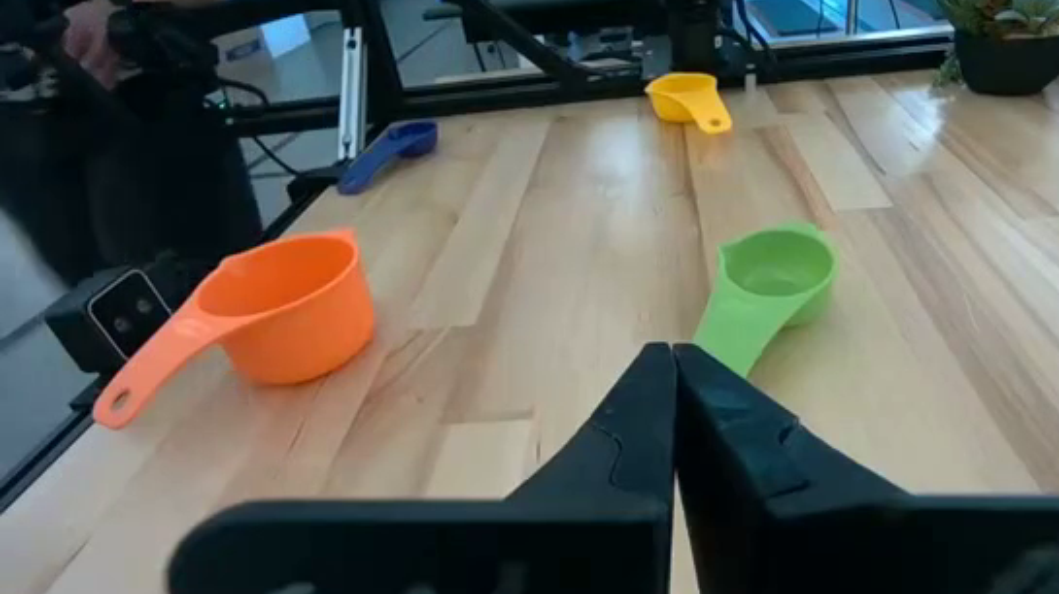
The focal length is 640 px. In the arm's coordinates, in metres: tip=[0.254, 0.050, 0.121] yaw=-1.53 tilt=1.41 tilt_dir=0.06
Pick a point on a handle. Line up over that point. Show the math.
Handle: at (191, 330)
Going straight down, the gripper lands: below the image
Gap right in the image: about -0.229 m
Gap up in the image: about 0.162 m
Image right, in the arm's axes = (cos(yaw), sin(yaw)) = (cos(-1.53), sin(-1.53)) = (0.041, -0.999)
Image up, in the arm's axes = (-sin(yaw), cos(yaw)) = (0.999, 0.041)
Move = gap right * image right + gap up * image up = -0.229 * (0.041, -0.999) + 0.162 * (0.999, 0.041) = (0.152, 0.235) m
Target = tip + move = (0.254, 0.050) + (0.152, 0.235) = (0.406, 0.285) m
Distance to move = sqrt(0.152^2 + 0.235^2) = 0.280 m
Lined up already (within 0.02 m)? 0.280 >= 0.02, so no
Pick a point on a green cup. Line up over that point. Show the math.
Green cup: at (774, 264)
Going straight down, the gripper lands: below the image
Gap right in the image: about 0.064 m
Gap up in the image: about 0.216 m
Image right, in the arm's axes = (cos(yaw), sin(yaw)) = (cos(-1.53), sin(-1.53)) = (0.041, -0.999)
Image up, in the arm's axes = (-sin(yaw), cos(yaw)) = (0.999, 0.041)
Move = gap right * image right + gap up * image up = 0.064 * (0.041, -0.999) + 0.216 * (0.999, 0.041) = (0.218, -0.055) m
Target = tip + move = (0.254, 0.050) + (0.218, -0.055) = (0.472, -0.005) m
Distance to move = sqrt(0.218^2 + (-0.055)^2) = 0.225 m
Lined up already (within 0.02 m)? 0.225 >= 0.02, so no
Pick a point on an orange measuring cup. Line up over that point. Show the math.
Orange measuring cup: at (265, 292)
Going straight down, the gripper lands: below the image
Gap right in the image: about -0.231 m
Gap up in the image: about 0.228 m
Image right, in the arm's axes = (cos(yaw), sin(yaw)) = (cos(-1.53), sin(-1.53)) = (0.041, -0.999)
Image up, in the arm's axes = (-sin(yaw), cos(yaw)) = (0.999, 0.041)
Move = gap right * image right + gap up * image up = -0.231 * (0.041, -0.999) + 0.228 * (0.999, 0.041) = (0.218, 0.240) m
Target = tip + move = (0.254, 0.050) + (0.218, 0.240) = (0.472, 0.290) m
Distance to move = sqrt(0.218^2 + 0.240^2) = 0.324 m
Lined up already (within 0.02 m)? 0.324 >= 0.02, so no
